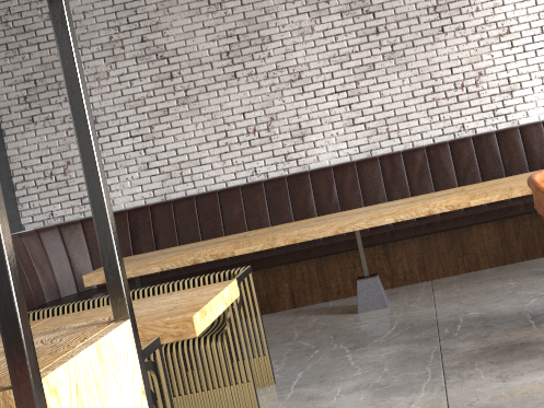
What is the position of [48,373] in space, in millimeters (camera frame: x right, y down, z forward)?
(-400, 303, 1826)

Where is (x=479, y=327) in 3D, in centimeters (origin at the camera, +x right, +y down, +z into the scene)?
(132, 78, 615)

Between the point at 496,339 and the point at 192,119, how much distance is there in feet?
15.3

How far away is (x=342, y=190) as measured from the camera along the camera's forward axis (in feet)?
29.2

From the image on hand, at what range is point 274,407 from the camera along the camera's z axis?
5.41m

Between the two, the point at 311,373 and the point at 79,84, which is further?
the point at 311,373

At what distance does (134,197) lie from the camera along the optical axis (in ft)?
31.9

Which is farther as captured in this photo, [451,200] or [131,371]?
[451,200]

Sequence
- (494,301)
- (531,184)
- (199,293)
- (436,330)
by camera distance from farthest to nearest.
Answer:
(494,301) → (436,330) → (531,184) → (199,293)

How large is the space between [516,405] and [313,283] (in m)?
4.19

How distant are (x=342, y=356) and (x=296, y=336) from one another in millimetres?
1053

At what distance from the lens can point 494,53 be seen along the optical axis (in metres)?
9.10

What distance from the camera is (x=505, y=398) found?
4553 millimetres

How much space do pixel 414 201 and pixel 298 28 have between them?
2.61 meters

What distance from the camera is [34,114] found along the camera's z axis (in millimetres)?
9795

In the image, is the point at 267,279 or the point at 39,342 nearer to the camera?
the point at 39,342

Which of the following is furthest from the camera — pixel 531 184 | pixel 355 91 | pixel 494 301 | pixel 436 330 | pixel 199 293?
pixel 355 91

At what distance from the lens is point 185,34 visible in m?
9.52

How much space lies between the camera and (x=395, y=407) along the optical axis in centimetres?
485

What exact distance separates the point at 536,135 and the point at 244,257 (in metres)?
2.87

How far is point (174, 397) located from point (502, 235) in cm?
388

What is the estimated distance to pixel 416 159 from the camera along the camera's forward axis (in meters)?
8.82

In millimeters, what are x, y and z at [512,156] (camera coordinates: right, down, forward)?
(2183, -421, 8657)
